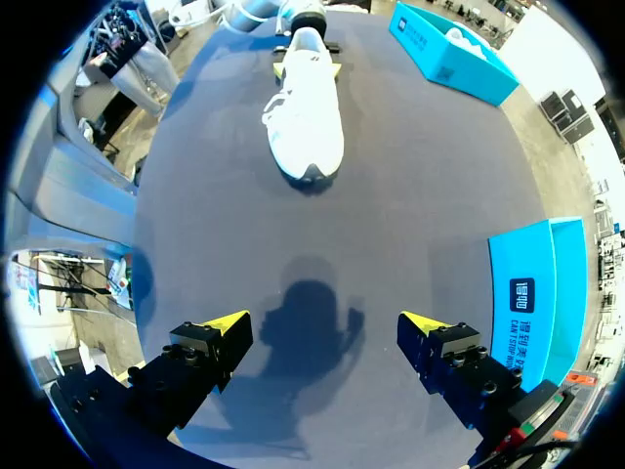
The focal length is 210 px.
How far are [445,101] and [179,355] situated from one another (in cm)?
58.8

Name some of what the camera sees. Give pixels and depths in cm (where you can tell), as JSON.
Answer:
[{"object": "sneaker", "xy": [305, 121], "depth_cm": 22.1}, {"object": "empty box", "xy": [532, 294]}]

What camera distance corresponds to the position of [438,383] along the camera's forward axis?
0.060 m

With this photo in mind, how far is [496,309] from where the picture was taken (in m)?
0.262

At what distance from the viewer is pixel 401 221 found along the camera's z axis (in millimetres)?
282

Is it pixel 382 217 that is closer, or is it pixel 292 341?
pixel 292 341

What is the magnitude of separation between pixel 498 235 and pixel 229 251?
17.86 inches

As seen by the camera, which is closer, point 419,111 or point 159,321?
point 159,321

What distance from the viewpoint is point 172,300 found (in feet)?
0.784

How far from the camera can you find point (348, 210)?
279mm

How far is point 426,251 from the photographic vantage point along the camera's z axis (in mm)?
277

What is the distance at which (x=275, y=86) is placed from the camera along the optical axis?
315 millimetres

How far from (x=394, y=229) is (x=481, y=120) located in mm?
432

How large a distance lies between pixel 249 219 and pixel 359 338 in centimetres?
22.1

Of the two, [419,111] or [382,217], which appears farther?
[419,111]

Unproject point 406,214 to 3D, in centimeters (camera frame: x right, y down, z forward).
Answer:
(11.9, -3.8, 28.4)

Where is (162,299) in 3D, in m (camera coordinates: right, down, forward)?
(-0.256, 0.093, 0.237)

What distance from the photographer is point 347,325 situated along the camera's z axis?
0.253m
